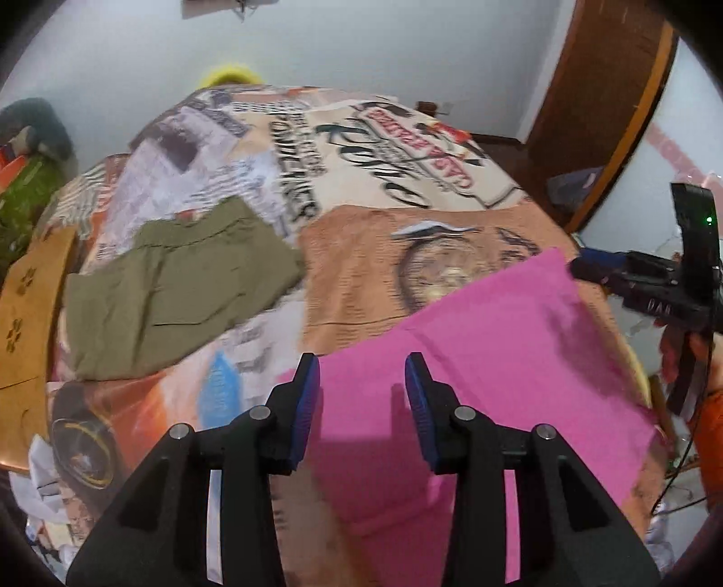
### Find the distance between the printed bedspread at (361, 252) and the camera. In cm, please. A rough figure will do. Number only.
25

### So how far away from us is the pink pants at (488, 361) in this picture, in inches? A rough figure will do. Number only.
7

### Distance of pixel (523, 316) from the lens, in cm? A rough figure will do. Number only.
22

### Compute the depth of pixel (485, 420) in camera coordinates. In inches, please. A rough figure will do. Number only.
3

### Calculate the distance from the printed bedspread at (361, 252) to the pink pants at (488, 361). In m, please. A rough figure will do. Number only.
0.14

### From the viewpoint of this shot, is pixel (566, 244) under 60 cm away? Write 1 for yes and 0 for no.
1

